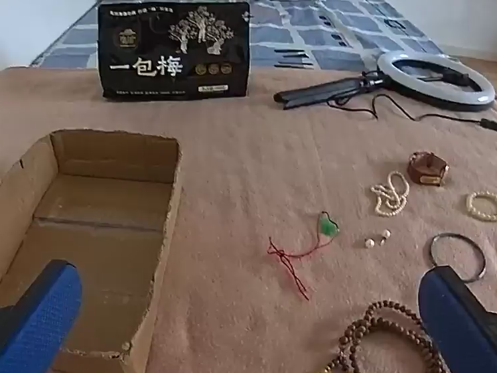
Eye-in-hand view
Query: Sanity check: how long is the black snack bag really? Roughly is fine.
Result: My estimate is 234mm.
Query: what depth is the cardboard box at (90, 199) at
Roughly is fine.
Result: 434mm.
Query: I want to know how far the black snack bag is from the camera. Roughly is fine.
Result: 609mm.
